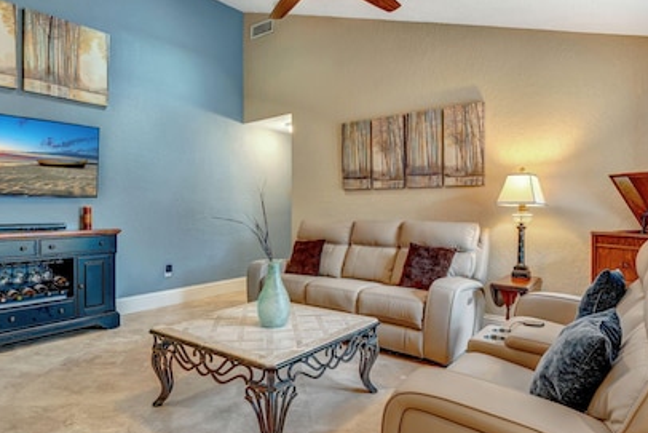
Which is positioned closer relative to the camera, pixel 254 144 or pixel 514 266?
pixel 514 266

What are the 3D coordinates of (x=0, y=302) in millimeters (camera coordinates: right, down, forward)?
(-2528, 672, 3331)

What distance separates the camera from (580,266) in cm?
343

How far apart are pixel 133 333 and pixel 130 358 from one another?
0.70 meters

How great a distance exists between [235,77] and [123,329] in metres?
3.37

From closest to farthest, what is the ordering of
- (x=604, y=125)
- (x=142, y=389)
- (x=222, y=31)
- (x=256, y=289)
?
(x=142, y=389), (x=604, y=125), (x=256, y=289), (x=222, y=31)

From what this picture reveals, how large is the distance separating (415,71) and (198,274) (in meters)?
3.36

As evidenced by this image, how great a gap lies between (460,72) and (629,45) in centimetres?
126

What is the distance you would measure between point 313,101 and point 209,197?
1.72 metres

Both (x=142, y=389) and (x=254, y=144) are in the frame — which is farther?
(x=254, y=144)

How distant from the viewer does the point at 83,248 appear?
12.3 ft

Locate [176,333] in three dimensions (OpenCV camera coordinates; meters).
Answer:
(-0.78, 0.62, 2.28)

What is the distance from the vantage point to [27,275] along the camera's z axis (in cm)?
353

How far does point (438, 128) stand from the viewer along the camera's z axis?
406cm

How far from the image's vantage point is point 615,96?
10.5 feet

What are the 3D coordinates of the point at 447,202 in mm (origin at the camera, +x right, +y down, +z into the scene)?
(1169, -138, 4071)

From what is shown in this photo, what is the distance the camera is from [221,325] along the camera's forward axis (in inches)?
95.2

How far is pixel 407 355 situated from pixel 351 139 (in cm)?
237

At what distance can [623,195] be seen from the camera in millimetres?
2871

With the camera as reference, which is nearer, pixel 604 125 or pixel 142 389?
pixel 142 389

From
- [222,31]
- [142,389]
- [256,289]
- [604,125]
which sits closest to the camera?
[142,389]

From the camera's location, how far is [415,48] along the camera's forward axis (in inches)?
165

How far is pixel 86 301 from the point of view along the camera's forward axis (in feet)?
12.4
